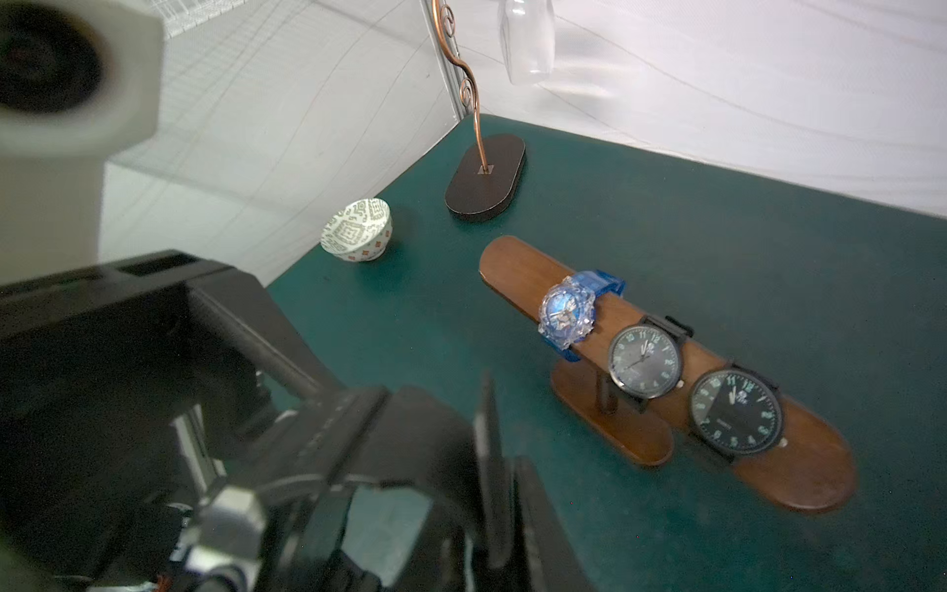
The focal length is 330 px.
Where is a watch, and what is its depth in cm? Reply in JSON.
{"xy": [567, 309], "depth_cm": 21.5}
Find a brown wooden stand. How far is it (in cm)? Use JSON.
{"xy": [804, 475], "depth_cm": 15.5}
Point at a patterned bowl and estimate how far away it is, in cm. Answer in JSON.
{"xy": [356, 233], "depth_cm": 56.4}
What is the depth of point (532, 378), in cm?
37.7
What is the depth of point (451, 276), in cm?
50.2
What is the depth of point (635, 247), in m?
0.450
